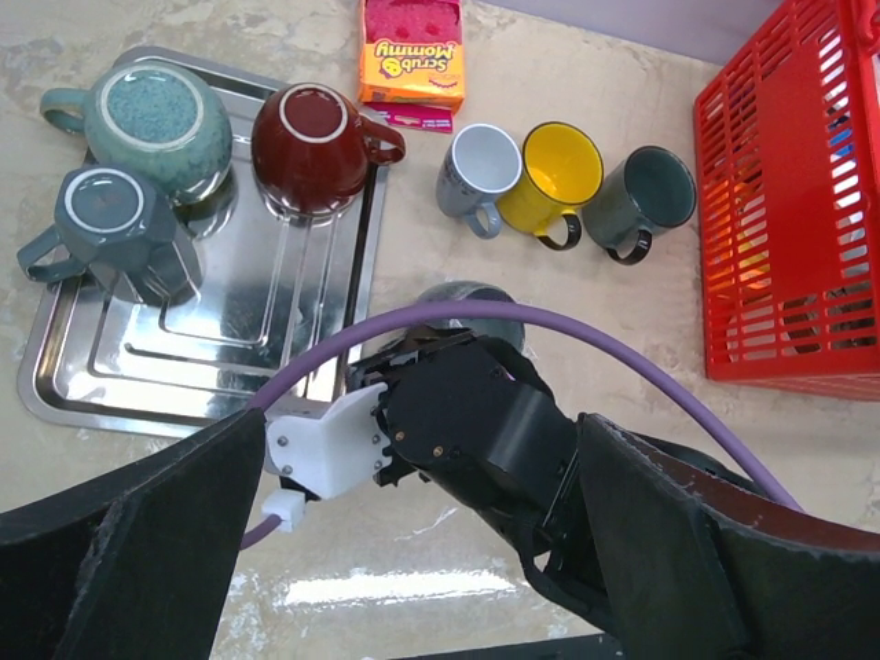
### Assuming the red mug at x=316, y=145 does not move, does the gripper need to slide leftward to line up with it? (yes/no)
yes

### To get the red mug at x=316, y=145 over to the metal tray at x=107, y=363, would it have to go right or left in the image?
left

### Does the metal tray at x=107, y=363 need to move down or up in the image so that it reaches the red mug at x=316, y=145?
up

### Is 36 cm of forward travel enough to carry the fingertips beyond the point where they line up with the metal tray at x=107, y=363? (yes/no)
yes

